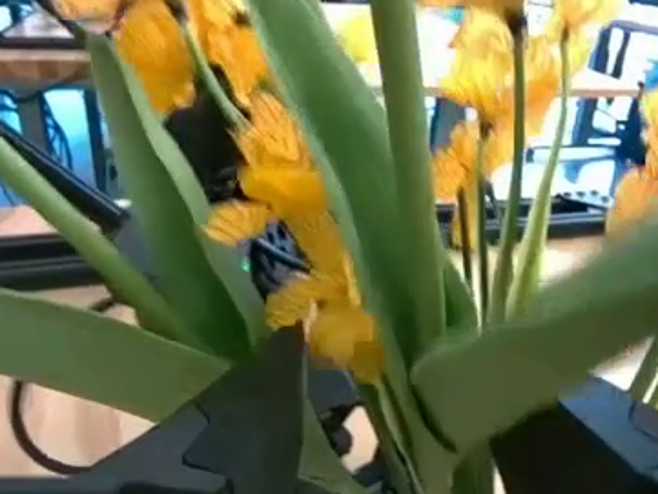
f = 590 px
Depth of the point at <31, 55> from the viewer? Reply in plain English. Roughly 137.1 centimetres from the viewpoint.
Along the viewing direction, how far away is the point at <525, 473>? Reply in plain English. The camera is 8.4 centimetres from the point at <525, 473>.
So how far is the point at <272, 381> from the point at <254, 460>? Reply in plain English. approx 1.5 centimetres
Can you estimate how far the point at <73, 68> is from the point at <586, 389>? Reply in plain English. Around 151.3 centimetres, point to point.
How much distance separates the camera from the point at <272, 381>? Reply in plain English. I'd say 8.0 centimetres.
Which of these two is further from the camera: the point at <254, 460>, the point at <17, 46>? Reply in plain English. The point at <17, 46> is the farther one.
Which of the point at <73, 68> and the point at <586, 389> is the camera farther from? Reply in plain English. The point at <73, 68> lies farther out.
